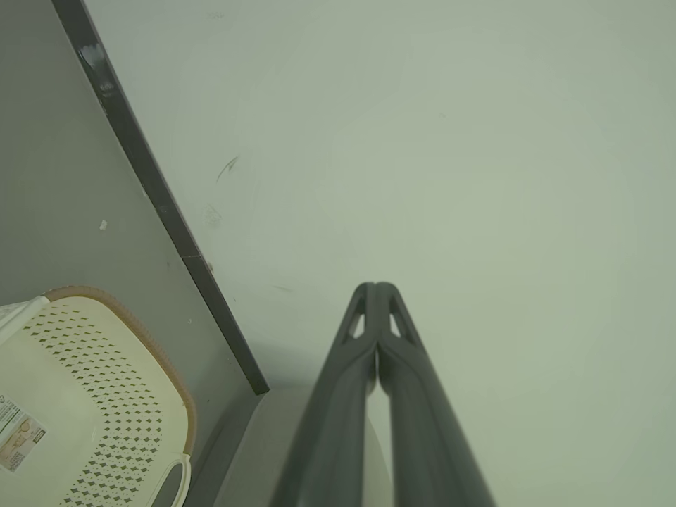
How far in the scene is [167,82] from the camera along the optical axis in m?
0.516

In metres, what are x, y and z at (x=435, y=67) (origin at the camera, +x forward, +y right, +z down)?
(0.425, 0.127, -0.244)

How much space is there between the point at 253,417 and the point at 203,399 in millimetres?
116

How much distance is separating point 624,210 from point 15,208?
82.4cm

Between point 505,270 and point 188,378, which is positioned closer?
point 505,270

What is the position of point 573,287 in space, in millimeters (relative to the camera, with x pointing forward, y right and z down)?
(547, 411, 61)

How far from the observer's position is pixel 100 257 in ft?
1.754

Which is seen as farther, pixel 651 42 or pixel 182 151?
pixel 182 151

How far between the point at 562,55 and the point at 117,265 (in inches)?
27.56

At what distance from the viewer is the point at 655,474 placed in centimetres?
76.5

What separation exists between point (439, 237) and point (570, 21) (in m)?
0.341

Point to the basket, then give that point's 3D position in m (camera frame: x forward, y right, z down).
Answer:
(163,366), at (0.455, -0.219, 0.143)

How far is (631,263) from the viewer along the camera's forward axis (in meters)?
0.499

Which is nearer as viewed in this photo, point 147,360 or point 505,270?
point 147,360

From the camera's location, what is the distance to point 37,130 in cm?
45.8

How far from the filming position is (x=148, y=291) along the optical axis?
2.003 ft

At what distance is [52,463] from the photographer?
43.7cm

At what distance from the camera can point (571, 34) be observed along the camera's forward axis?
36.7cm
